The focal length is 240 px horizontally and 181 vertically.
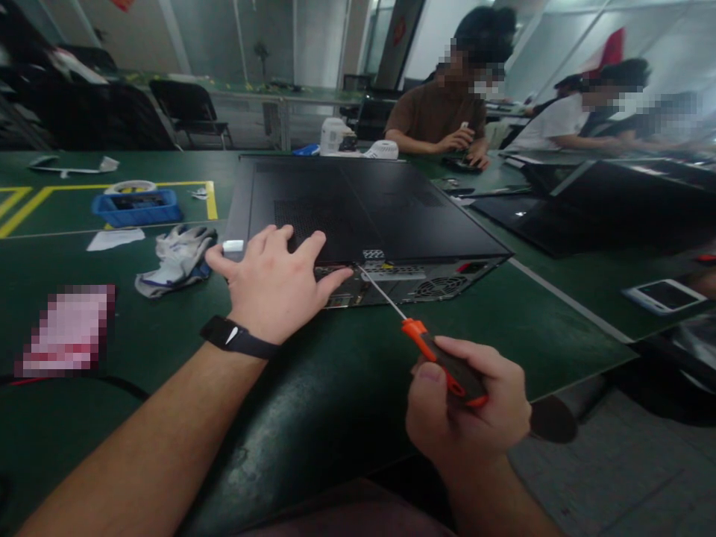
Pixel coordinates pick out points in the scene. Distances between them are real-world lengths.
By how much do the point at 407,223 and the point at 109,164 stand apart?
951mm

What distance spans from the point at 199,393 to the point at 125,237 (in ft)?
1.648

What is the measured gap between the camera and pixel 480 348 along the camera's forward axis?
0.174 meters

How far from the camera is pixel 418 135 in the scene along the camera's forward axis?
118.1cm

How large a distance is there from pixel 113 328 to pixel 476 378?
0.465 metres

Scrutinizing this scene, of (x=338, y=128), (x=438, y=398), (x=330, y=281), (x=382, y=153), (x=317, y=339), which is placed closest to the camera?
(x=438, y=398)

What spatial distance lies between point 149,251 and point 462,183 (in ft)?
3.304

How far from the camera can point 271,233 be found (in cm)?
24.3

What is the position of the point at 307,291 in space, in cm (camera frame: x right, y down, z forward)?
(-4.8, 2.8, 21.2)

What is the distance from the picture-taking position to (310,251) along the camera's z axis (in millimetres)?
234

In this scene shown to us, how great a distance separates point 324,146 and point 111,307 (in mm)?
943

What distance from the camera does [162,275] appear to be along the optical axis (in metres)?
0.362

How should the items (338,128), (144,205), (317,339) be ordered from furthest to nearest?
(338,128) → (144,205) → (317,339)

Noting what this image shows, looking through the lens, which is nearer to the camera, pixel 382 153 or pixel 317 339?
pixel 317 339

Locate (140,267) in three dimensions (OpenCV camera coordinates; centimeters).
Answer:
(-38.4, -0.2, 36.9)

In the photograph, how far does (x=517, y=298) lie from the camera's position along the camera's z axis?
499 mm

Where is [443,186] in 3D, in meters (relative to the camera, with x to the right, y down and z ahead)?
(0.276, -0.367, 0.836)

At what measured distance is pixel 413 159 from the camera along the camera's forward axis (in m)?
1.092

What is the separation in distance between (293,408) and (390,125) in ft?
4.840

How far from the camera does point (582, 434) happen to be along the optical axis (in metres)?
0.997

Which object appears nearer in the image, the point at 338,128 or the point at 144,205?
the point at 144,205

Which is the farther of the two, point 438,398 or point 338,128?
point 338,128

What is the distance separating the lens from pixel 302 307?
20.4 centimetres
